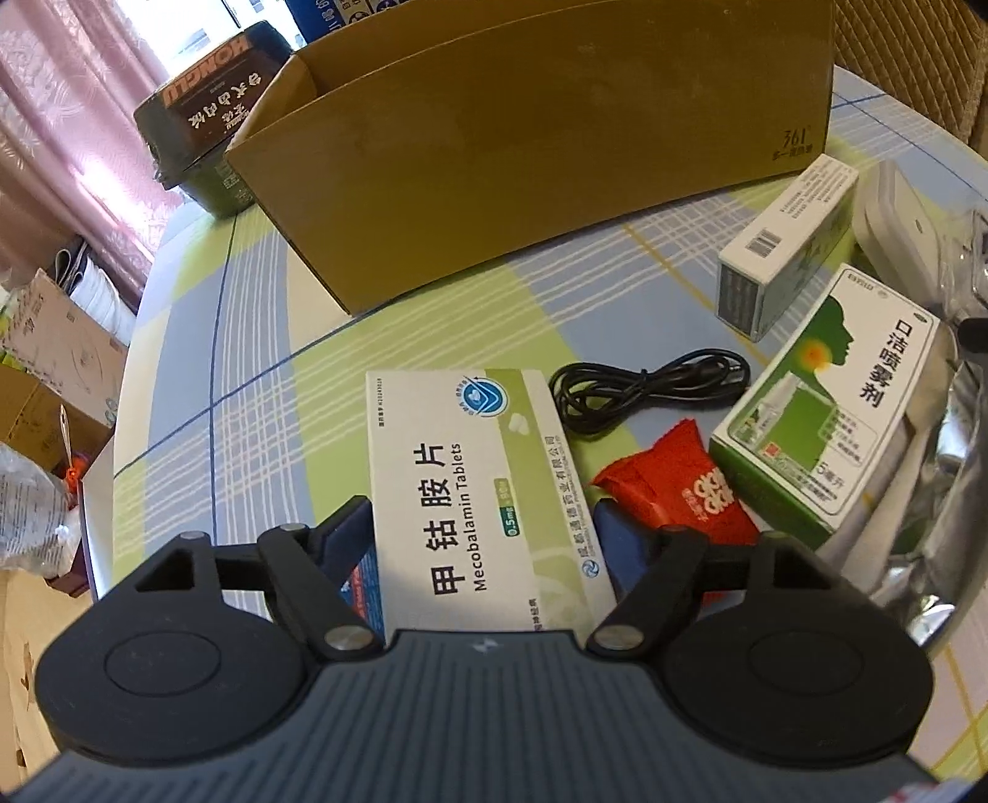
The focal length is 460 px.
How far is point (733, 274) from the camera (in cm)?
16.8
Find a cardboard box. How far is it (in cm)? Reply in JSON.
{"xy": [437, 138], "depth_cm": 18.7}
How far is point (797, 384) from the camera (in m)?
0.14
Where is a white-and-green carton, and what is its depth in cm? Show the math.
Pixel: (485, 536)
Endpoints: (374, 513), (585, 501)
Size in pixels = sqrt((585 - 374)**2 + (513 - 501)**2) = 211 px
Actual size ~ 6.7 cm
Depth = focal length * actual size / size in pixels = 460 * 6.7 / 211 = 14.6 cm
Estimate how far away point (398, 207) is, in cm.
21.5
